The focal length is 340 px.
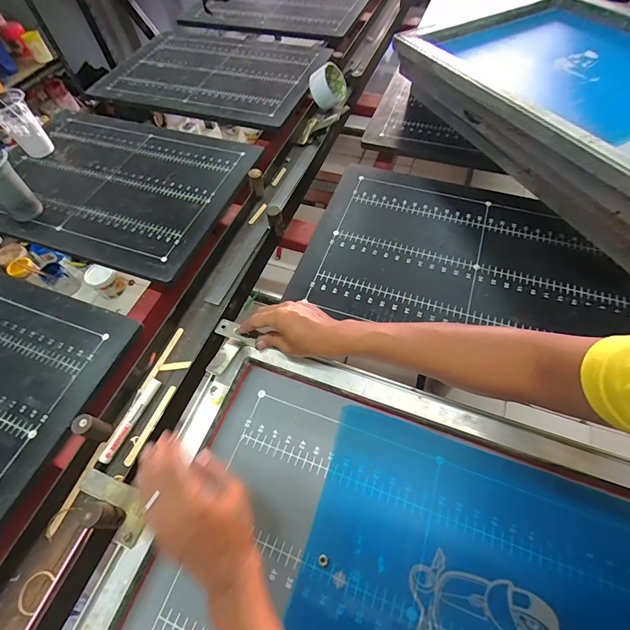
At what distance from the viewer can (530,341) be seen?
364 millimetres

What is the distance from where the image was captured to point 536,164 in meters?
0.575

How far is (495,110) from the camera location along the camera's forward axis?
0.585m

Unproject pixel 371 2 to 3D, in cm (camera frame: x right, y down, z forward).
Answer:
(19.7, -108.4, 118.8)

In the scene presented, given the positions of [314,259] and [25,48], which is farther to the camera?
[25,48]

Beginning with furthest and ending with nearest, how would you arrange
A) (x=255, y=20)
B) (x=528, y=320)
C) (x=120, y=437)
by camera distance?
(x=255, y=20)
(x=528, y=320)
(x=120, y=437)

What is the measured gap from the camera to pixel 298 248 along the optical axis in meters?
0.676

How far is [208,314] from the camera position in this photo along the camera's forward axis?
1.841ft

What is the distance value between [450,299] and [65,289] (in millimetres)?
1890

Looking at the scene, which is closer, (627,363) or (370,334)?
(627,363)

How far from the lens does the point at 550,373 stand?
1.125 feet

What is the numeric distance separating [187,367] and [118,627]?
293 mm

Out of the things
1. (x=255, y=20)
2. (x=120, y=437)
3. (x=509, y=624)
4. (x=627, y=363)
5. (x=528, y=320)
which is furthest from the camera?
(x=255, y=20)

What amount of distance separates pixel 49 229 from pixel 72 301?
0.717 ft

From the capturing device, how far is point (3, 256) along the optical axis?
1.767m

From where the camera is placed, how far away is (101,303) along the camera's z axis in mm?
1704

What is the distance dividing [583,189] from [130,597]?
0.796 metres

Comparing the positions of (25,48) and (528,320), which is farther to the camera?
(25,48)

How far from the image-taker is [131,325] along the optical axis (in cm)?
56.2

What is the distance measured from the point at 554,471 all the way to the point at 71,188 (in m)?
1.013

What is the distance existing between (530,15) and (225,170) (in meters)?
0.677

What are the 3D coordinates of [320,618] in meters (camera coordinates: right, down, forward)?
(0.005, 0.317, 0.359)

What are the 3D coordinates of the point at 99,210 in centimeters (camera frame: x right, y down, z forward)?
(-44.6, -21.6, 71.0)
